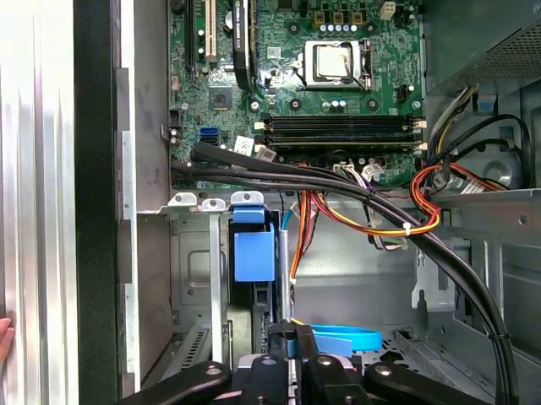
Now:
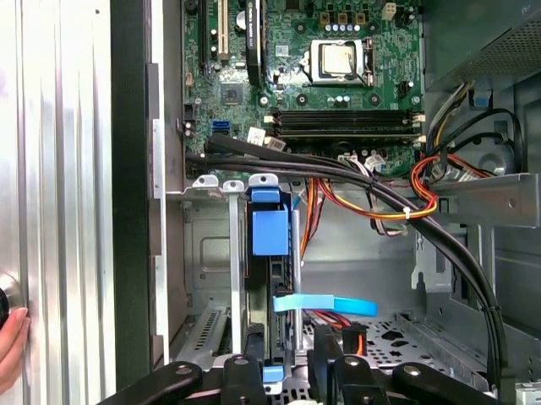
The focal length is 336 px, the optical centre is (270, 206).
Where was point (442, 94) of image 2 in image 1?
[444, 98]
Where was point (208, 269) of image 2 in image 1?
[196, 284]
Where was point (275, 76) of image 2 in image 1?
[267, 79]
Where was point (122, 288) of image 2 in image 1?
[86, 321]
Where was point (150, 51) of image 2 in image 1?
[119, 54]
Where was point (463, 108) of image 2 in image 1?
[467, 113]
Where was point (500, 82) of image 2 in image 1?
[506, 85]
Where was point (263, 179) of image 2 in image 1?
[246, 197]
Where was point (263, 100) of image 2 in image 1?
[254, 105]
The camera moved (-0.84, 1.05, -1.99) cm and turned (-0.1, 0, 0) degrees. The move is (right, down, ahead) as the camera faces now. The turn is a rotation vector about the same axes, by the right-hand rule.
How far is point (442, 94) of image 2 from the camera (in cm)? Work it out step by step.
In image 1: (444, 98)
Lens distortion: small
With the camera's turn undone = (444, 98) rotated by (0.1, 0, 0) degrees = (444, 97)
Disparity in y = 97 - 94 = 3 px, too small to triangulate
Estimated depth ≈ 35.4 cm
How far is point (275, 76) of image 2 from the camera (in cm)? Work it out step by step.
In image 1: (267, 79)
Lens distortion: small
With the camera's turn undone = (267, 79) rotated by (0.1, 0, 0) degrees = (267, 78)
Disparity in x = 267 - 275 = -8 px, too small to triangulate
Estimated depth ≈ 33.3 cm
